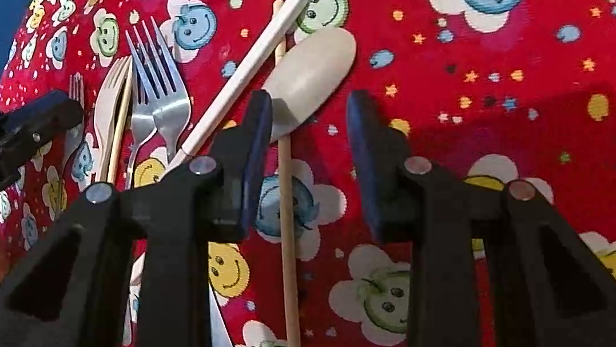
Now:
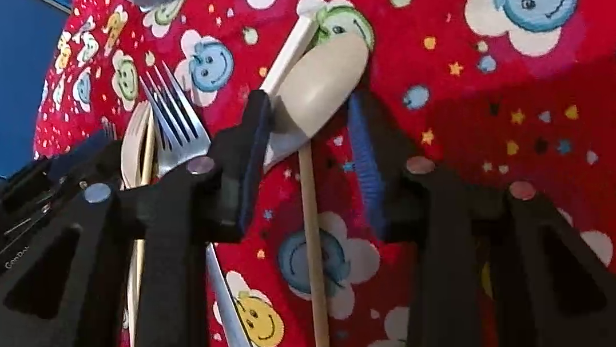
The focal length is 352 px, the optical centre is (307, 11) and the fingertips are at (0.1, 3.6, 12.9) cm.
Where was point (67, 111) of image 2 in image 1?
[36, 69]
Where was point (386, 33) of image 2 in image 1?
[360, 4]
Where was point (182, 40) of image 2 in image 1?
[168, 2]
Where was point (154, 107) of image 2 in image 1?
[135, 62]
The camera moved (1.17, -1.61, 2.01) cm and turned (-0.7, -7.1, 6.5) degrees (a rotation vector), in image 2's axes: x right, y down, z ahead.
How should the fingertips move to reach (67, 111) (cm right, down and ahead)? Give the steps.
Match in image 1: (36, 69)
Lens distortion: too large to triangulate
Estimated depth ≈ 25.6 cm
Right of the camera ≈ -21.8 cm
Down from the camera ≈ 9.1 cm
Offset = (right, down, depth) − fingertips = (-21.8, 9.1, 25.6) − (0.1, 3.6, 12.9) = (-21.9, 5.5, 12.7) cm
Between the fingers? no
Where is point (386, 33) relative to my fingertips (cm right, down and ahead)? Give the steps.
Match in image 1: (360, 4)
Lens distortion: small
Without the rotation = (360, 4) rotated by (0.7, 7.1, -6.5) degrees = (404, -9)
Parallax in y = -9 − 33 = -42 px
Pixels from centre = -9 − 11 = -20 px
Depth = (focal length × move down − pixels from centre × move ahead) / parallax = (352 × (-1.61) − (-20) × 2.01) / (-42) = (-566.72 − (-40.2)) / (-42) = -526.52 / (-42) = 12.5 cm
Right of the camera = (x − centre x) × depth / focal length = (386 − 307) × 12.5 / 352 = 2.8 cm
Down from the camera = (y − centre y) × depth / focal length = (33 − 11) × 12.5 / 352 = 0.8 cm
Offset = (right, down, depth) − fingertips = (2.8, 0.8, 12.5) − (0.1, 3.6, 12.9) = (2.7, -2.8, -0.4) cm
Between the fingers? no
